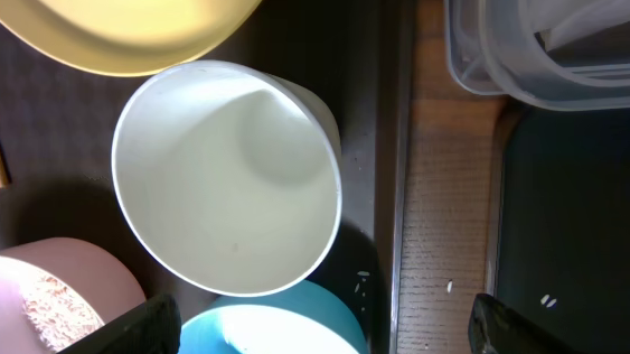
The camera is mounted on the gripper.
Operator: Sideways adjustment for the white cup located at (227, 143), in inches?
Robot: Roughly 1.8 in to the left for the white cup located at (227, 143).
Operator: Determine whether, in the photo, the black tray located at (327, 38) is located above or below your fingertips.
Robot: The black tray located at (327, 38) appears above the fingertips in the photo.
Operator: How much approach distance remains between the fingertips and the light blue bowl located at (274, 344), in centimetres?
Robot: 10.2 cm or so.
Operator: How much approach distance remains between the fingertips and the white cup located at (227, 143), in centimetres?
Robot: Roughly 10.2 cm ahead of the tips.
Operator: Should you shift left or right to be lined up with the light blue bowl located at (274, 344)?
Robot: Left.
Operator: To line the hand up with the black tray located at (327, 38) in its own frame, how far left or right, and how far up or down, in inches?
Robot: The sideways and vertical offset from the gripper's axis to the black tray located at (327, 38) is 0.1 in to the right and 2.6 in up.
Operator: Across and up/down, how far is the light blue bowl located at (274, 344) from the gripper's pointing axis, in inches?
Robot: The sideways and vertical offset from the gripper's axis to the light blue bowl located at (274, 344) is 1.2 in to the left and 4.6 in down.
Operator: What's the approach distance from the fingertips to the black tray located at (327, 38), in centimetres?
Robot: 11.5 cm along the approach axis.
